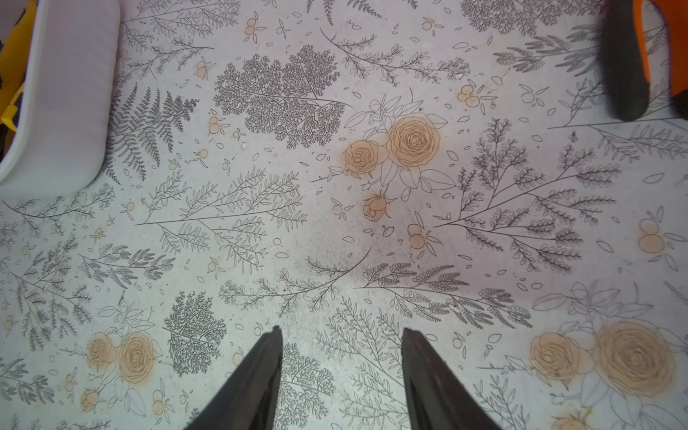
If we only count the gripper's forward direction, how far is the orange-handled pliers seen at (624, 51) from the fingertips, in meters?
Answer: Approximately 0.116 m.
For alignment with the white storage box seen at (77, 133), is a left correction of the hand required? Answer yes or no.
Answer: Yes.
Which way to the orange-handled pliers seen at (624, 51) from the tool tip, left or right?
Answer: Right.
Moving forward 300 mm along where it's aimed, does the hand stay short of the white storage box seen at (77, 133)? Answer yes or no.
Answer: No.
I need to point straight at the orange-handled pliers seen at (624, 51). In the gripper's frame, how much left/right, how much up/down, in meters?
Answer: Right 0.178 m and up 0.104 m.
